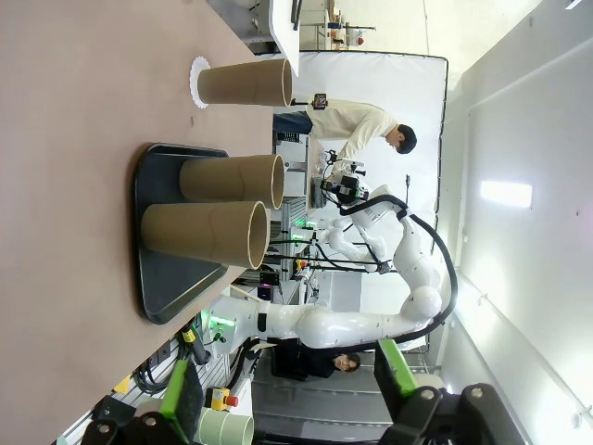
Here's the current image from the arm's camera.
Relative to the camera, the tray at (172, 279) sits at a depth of 20 inches.
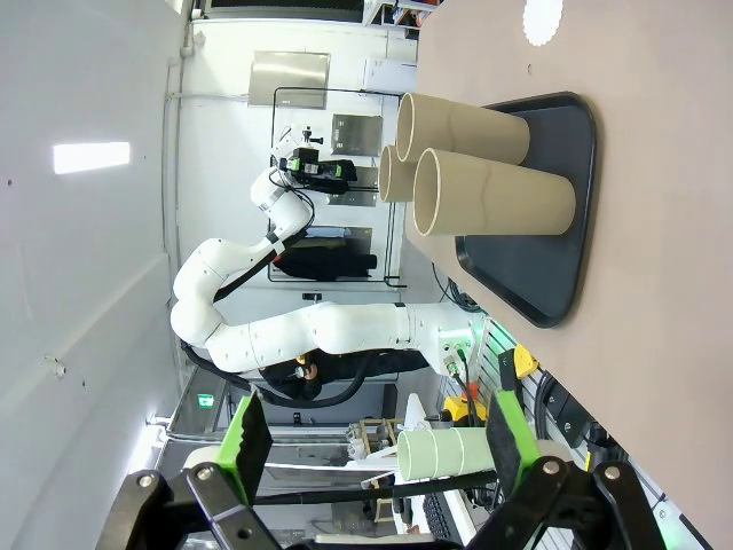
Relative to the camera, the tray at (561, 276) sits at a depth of 16 inches.
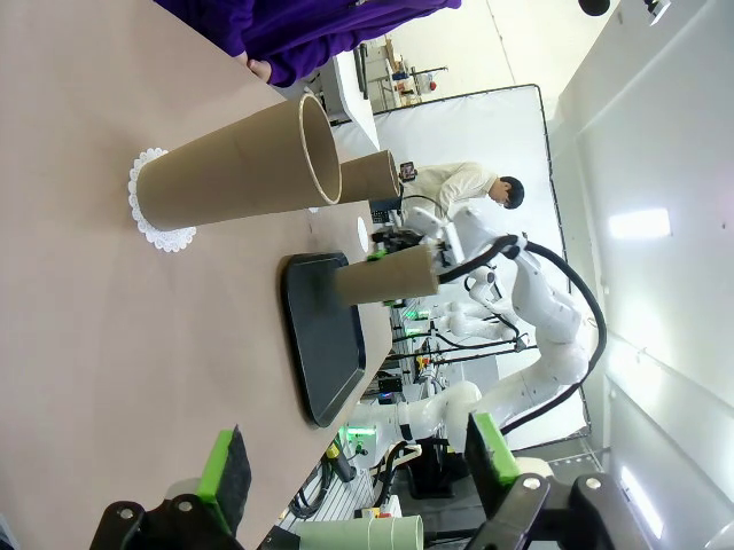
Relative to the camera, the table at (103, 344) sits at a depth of 10 inches.
